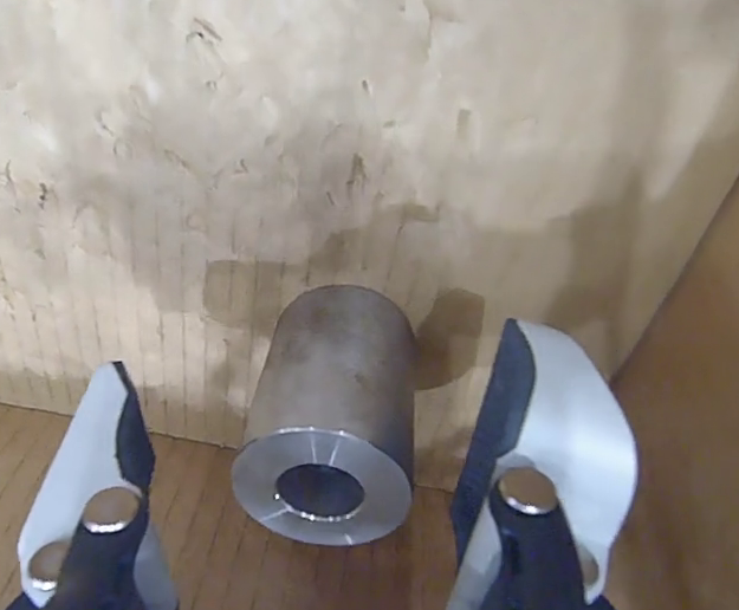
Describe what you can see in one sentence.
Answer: A hollow grey metal cylinder lies between two gripper fingers, in front of a scuffed light-brown surface that looks like cardboard or wood.
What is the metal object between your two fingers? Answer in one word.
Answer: Cylinder
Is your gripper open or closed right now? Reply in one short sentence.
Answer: My gripper is open.
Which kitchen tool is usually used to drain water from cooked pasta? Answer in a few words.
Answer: A colander
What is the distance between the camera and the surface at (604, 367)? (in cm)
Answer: Roughly 15.9 centimeters.
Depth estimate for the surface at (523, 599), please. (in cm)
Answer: Roughly 7.2 centimeters.
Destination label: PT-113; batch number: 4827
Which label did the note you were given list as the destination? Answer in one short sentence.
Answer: The destination label is PT-113.
